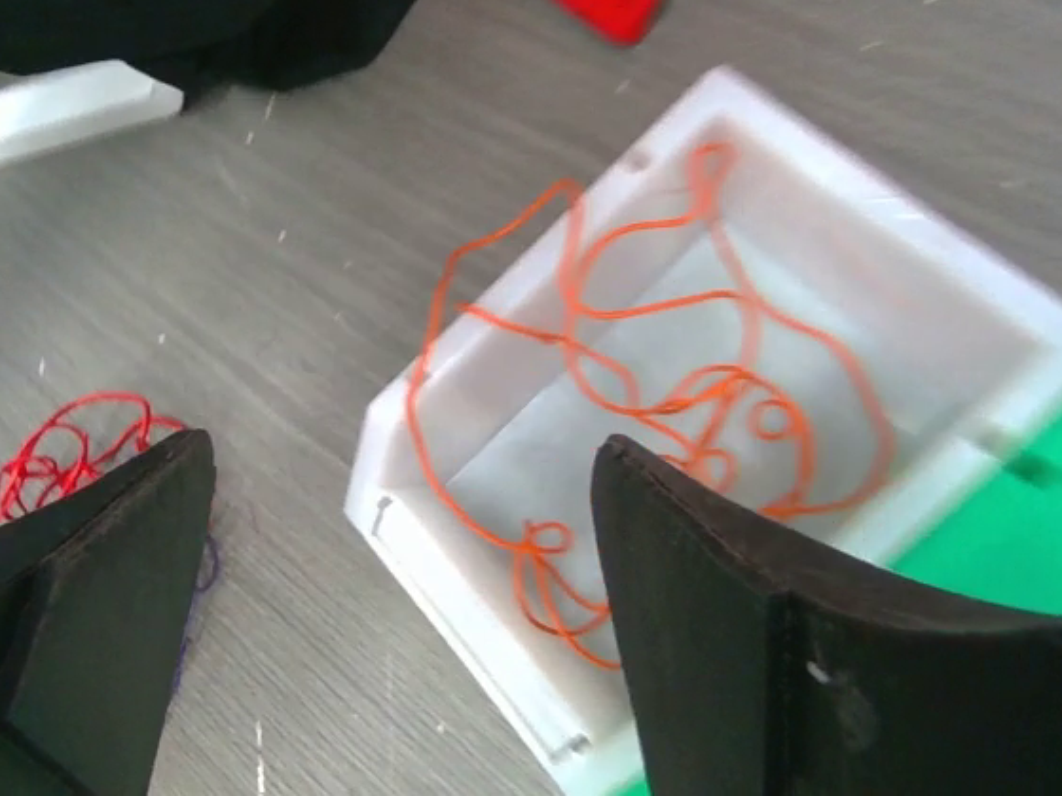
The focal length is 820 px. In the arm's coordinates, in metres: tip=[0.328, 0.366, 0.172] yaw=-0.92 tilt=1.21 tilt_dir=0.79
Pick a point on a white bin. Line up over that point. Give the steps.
White bin: pixel (977, 349)
Going straight down, the gripper lands at: (551, 529)
Offset right in the picture ≈ 0.123 m
Offset up in the picture ≈ 0.036 m
Picture right, in the arm's axes = (cos(yaw), sin(yaw)) = (cos(-0.92), sin(-0.92)) = (0.606, -0.796)
Picture up, in the arm's axes = (-sin(yaw), cos(yaw)) = (0.796, 0.606)
Move = offset right × picture right + offset up × picture up = 0.123 × (0.606, -0.796) + 0.036 × (0.796, 0.606) = (0.103, -0.076) m
Target = tip + move = (0.328, 0.366) + (0.103, -0.076) = (0.431, 0.290) m
Distance to move = √(0.103² + (-0.076)²) = 0.128 m
Lined up before moving (within 0.02 m)? 0.128 ≥ 0.02, so no
